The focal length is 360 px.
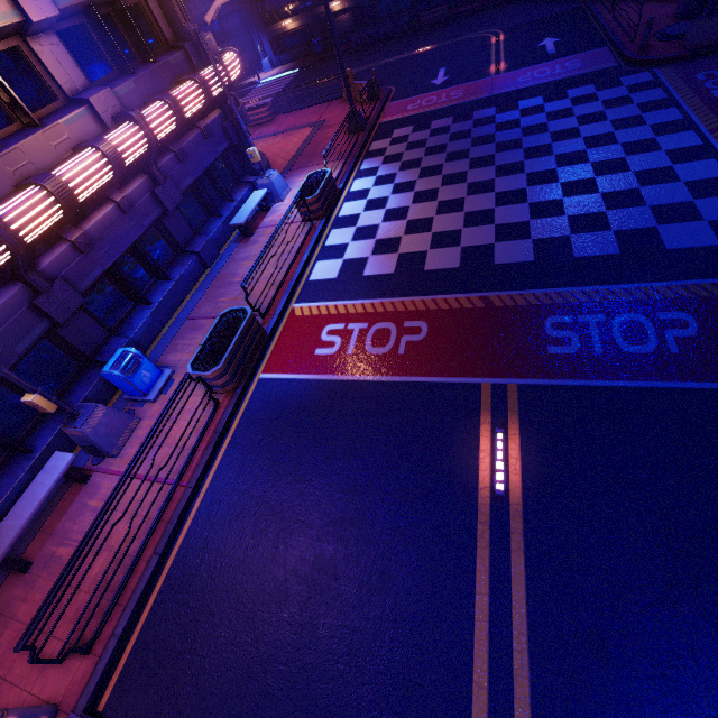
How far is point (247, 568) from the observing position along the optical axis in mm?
6273

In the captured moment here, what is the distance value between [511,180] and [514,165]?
96 centimetres

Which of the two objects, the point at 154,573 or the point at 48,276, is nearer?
the point at 154,573

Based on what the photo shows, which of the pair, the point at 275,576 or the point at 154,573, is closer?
the point at 275,576

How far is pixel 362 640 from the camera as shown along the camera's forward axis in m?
5.18

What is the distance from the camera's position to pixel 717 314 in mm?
6781

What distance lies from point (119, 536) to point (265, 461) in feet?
10.4

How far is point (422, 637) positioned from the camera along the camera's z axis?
16.4ft

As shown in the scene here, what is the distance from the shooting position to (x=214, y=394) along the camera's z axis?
353 inches

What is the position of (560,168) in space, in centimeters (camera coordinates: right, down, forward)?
(634, -599, 1130)

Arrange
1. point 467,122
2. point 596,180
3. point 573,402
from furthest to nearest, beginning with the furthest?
point 467,122 → point 596,180 → point 573,402

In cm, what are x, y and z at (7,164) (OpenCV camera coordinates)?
(-771, -427, 787)

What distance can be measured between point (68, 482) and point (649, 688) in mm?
11069

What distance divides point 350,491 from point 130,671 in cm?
443

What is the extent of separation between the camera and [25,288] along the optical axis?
26.8 feet

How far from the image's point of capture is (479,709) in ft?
14.5

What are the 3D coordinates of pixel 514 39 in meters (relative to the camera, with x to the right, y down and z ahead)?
(9.09, -18.67, 21.00)

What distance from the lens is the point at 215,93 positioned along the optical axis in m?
12.8

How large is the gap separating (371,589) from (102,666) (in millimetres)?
4516

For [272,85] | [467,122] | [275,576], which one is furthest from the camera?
[272,85]

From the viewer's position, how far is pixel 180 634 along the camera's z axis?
5906mm

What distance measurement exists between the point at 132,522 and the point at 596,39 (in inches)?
1050

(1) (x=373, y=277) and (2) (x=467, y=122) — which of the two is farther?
(2) (x=467, y=122)
